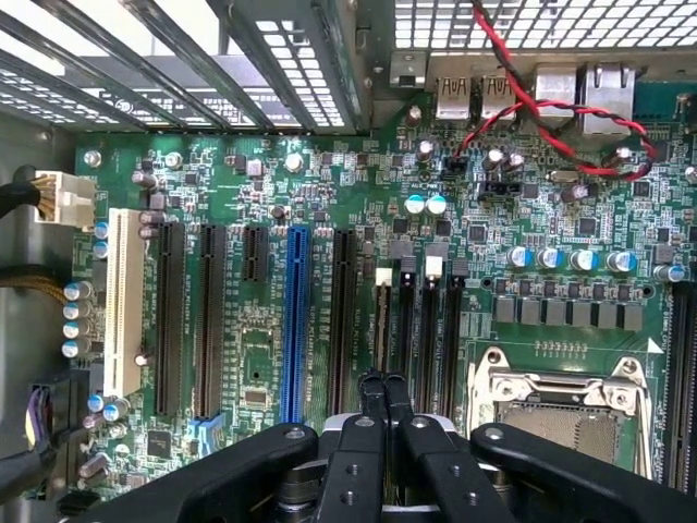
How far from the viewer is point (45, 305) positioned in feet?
0.655

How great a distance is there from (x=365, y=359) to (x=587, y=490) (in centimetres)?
11.8

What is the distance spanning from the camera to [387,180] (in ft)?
0.627

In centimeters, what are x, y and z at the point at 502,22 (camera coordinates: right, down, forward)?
(4.8, -7.5, 13.1)

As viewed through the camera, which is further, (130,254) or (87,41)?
(130,254)

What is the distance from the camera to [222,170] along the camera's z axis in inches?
7.86

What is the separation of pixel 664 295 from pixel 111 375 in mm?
243

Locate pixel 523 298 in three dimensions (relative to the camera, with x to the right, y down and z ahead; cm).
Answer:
(7.5, 1.4, 18.3)

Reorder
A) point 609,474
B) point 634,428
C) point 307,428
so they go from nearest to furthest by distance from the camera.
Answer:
point 609,474 < point 307,428 < point 634,428

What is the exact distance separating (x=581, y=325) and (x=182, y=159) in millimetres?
191

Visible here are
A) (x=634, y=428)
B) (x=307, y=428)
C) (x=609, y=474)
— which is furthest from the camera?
(x=634, y=428)

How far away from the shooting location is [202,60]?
0.409 ft

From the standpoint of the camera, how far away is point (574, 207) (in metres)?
0.182

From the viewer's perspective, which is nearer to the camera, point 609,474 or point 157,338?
point 609,474

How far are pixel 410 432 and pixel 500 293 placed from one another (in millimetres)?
97

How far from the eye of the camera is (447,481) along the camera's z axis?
8.1 cm

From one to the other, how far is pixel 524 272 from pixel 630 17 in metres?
0.097

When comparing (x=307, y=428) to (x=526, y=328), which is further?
(x=526, y=328)

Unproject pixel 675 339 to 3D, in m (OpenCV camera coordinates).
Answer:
(0.137, 0.030, 0.177)

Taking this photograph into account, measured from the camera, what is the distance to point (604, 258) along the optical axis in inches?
7.11

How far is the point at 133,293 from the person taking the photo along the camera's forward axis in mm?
197

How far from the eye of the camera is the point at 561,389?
0.591 ft

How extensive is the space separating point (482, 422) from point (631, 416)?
0.204 ft
